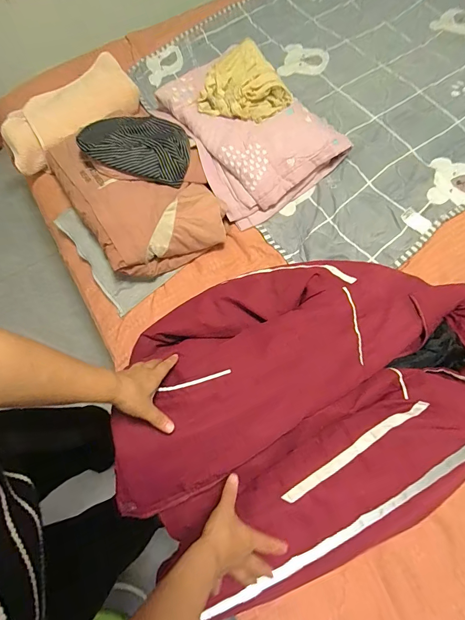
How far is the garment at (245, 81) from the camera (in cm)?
87.5
